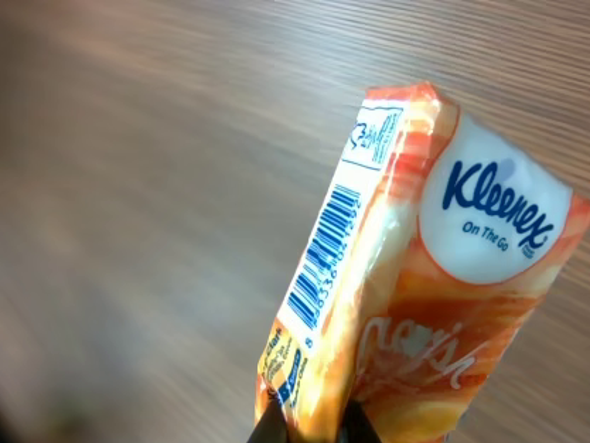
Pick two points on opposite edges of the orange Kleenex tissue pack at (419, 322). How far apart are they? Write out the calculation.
True size ≈ 4.6 cm
Opposite edges: (306, 249), (493, 369)
Apparent size = √((493 − 306)² + (369 − 249)²) = 222 px
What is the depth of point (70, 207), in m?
0.354
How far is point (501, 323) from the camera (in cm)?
8.8
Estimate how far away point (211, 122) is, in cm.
27.1
